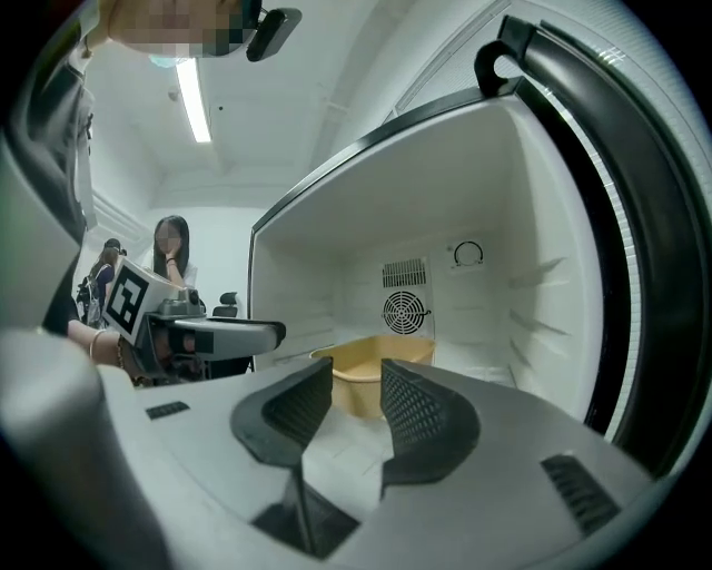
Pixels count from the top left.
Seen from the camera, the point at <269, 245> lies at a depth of 29.2 cm.
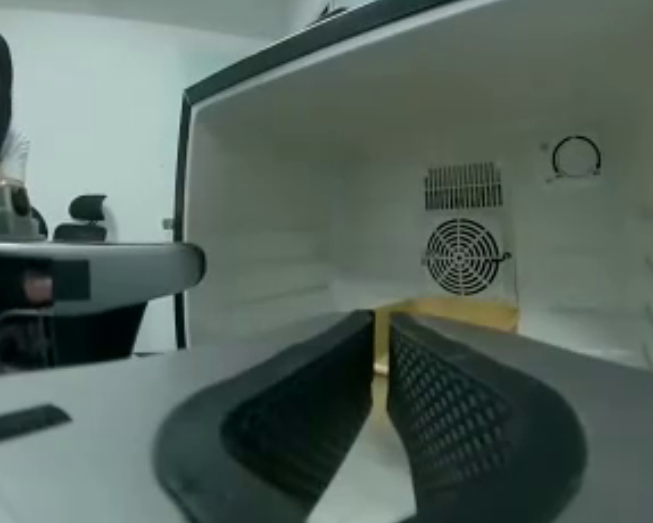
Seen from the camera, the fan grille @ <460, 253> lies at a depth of 34.4 cm.
